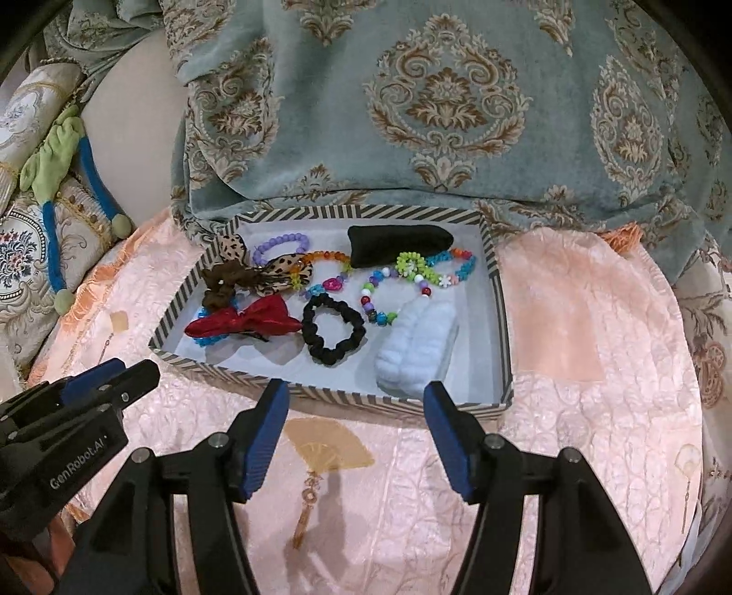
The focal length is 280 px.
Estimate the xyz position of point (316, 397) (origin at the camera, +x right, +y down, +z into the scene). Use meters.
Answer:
(-0.027, 0.063, 0.201)

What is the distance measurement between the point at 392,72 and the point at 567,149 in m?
0.246

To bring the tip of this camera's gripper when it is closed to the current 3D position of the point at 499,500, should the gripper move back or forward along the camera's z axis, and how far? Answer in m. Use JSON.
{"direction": "back", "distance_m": 0.078}

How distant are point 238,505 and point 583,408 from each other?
0.940 ft

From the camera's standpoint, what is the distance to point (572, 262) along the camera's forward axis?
246 mm

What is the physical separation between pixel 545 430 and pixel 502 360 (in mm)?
69

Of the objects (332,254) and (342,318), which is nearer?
(342,318)

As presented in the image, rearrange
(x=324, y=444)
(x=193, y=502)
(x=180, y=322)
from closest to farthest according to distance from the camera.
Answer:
(x=193, y=502)
(x=324, y=444)
(x=180, y=322)

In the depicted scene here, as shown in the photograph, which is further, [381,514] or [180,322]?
[180,322]

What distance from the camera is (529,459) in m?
0.067

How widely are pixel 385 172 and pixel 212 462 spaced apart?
349 mm

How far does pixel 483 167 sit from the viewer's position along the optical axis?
29.4 cm

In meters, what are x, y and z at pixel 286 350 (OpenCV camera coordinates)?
(-0.061, 0.035, 0.249)

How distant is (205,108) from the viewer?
29.4 cm

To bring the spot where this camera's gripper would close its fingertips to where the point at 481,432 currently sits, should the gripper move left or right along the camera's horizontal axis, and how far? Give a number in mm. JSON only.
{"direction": "right", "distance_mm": 41}

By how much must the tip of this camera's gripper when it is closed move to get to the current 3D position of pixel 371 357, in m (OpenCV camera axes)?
(0.014, 0.001, 0.104)

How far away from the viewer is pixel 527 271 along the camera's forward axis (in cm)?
26.5

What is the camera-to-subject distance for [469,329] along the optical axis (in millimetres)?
234

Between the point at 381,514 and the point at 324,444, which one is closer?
the point at 381,514

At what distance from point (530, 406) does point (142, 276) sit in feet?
1.780

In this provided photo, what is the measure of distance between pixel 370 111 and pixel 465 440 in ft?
1.213

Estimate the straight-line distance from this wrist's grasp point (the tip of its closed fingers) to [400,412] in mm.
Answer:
80

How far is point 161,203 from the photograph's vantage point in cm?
53.8

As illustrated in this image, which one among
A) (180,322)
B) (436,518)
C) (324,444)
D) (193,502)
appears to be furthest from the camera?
(180,322)

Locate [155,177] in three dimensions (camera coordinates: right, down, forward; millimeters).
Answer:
(-466, -319, 482)

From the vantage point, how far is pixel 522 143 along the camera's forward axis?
0.258m

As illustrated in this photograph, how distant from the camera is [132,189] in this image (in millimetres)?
513
